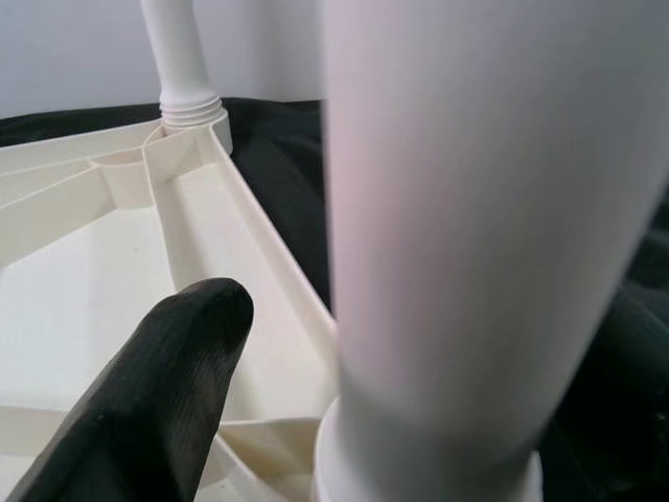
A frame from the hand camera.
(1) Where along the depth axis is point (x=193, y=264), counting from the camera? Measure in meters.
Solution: ~0.239 metres
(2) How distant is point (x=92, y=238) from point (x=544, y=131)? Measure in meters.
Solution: ~0.291 metres
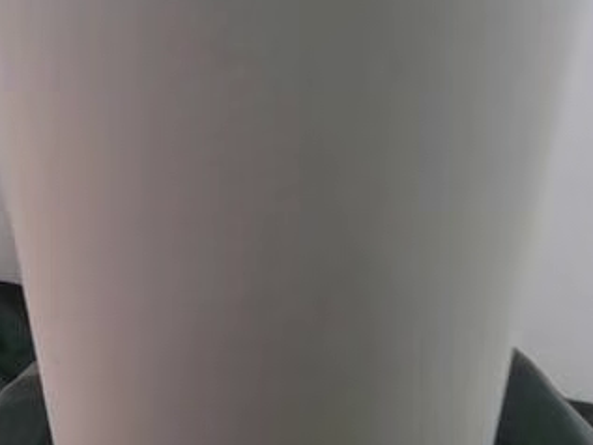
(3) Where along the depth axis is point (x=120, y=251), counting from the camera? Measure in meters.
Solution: ~0.052 metres
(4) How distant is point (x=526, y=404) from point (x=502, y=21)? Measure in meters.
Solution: ~0.033 metres
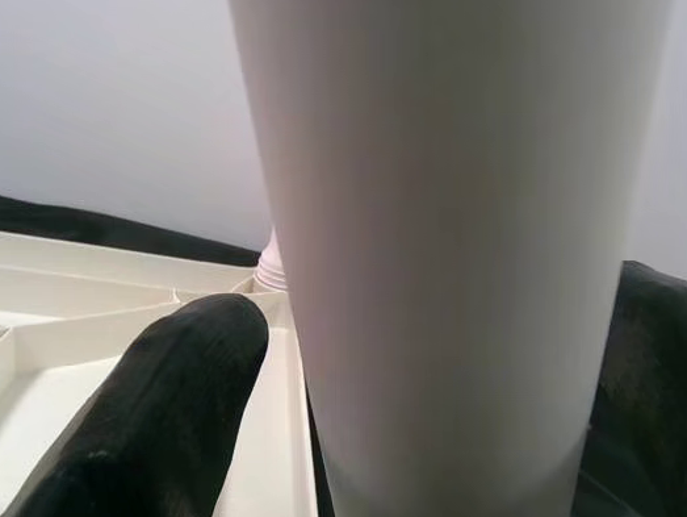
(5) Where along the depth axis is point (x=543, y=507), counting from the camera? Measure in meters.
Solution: ~0.073 metres
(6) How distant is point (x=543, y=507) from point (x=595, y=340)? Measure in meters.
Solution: ~0.027 metres
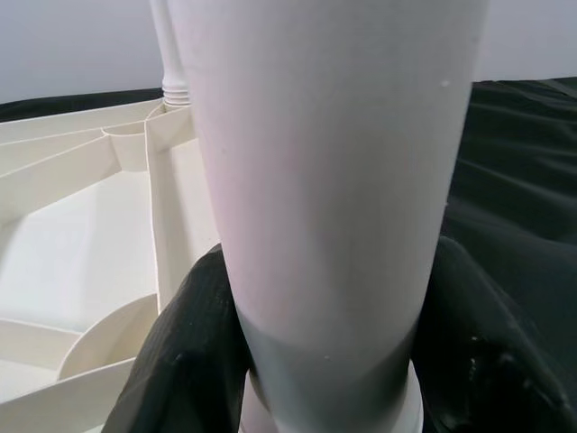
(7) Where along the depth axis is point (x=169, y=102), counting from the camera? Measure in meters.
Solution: ~0.355 metres
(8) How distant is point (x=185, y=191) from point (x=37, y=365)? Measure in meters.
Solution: ~0.142 metres
